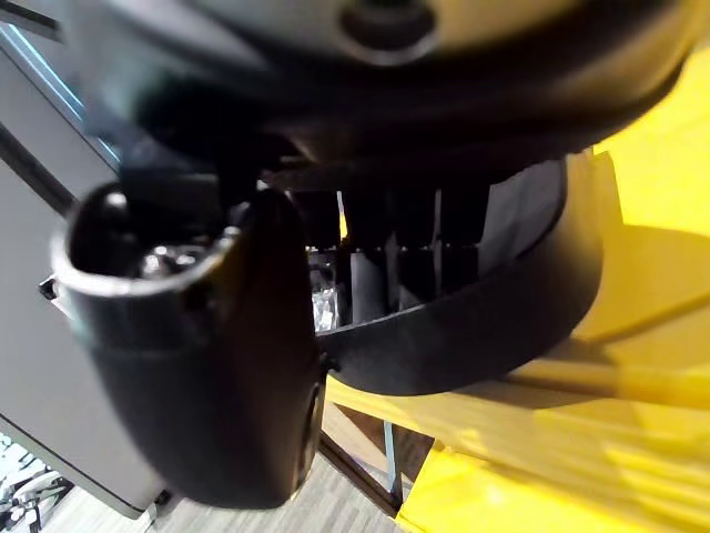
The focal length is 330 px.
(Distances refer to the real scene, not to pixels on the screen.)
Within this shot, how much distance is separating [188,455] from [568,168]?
124 mm

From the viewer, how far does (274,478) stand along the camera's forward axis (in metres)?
0.072

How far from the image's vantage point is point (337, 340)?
10.2cm

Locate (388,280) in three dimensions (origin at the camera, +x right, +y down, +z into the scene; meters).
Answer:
(0.008, 0.002, 0.101)

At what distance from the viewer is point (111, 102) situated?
50 millimetres

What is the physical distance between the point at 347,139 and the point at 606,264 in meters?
0.170

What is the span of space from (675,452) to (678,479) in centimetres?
1.2

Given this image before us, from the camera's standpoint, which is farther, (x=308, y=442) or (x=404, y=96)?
(x=308, y=442)

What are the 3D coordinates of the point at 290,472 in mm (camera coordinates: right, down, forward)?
(-16, 46, 78)

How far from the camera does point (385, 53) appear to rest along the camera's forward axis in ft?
0.146

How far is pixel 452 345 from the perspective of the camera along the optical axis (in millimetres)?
98

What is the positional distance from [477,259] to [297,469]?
0.072 m

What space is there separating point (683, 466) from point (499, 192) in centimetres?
11.6

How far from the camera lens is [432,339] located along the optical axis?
96 mm

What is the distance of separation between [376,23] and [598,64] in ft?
0.097

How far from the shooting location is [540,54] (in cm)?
4.3

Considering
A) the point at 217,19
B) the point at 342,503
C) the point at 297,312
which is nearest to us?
the point at 217,19

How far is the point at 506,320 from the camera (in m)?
0.096

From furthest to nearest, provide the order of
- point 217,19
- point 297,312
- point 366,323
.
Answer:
point 366,323 > point 297,312 > point 217,19

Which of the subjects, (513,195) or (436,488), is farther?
(436,488)

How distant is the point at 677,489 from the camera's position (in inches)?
4.74

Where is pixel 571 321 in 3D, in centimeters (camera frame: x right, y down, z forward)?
(6.6, 1.5, 10.5)

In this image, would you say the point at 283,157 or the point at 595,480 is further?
the point at 595,480
